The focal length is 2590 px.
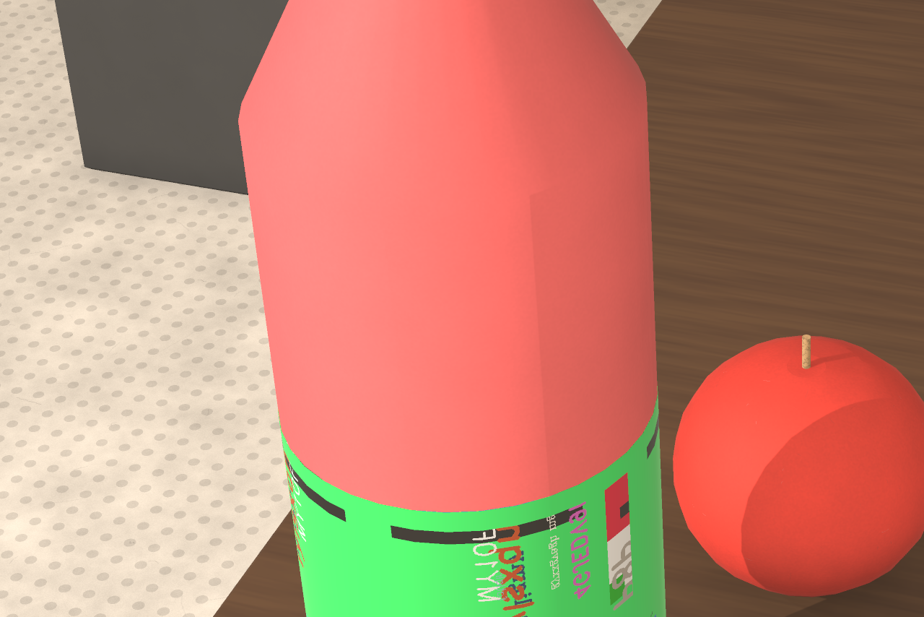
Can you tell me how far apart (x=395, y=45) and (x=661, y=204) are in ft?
1.456

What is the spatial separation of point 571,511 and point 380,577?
0.152ft

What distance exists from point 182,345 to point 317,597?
1.458 metres

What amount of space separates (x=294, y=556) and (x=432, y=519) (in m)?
0.240

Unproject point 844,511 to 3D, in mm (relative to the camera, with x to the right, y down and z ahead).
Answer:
(107, 57, 724)

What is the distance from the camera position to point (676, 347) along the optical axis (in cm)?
87.7

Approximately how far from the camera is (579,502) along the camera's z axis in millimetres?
572

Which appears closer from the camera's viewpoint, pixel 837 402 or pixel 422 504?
pixel 422 504

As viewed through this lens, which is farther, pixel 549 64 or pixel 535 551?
pixel 535 551

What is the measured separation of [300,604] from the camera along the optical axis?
0.781 m

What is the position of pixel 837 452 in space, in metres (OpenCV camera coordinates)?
(0.105, 0.040, 0.723)

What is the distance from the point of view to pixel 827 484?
72.3cm

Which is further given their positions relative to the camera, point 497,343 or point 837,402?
point 837,402

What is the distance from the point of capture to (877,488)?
726 millimetres

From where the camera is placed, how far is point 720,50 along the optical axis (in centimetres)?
104.6

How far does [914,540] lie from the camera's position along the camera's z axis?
74.7cm

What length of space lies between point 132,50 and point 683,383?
4.584 ft

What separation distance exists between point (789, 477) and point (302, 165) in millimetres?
242

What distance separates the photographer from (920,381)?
852 mm

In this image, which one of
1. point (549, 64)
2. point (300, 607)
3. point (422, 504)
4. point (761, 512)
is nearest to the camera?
point (549, 64)

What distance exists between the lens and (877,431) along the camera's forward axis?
72.8 centimetres

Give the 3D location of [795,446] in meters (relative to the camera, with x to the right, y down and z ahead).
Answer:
(0.093, 0.039, 0.724)

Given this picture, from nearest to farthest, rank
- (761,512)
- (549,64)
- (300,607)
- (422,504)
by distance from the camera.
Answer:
1. (549,64)
2. (422,504)
3. (761,512)
4. (300,607)
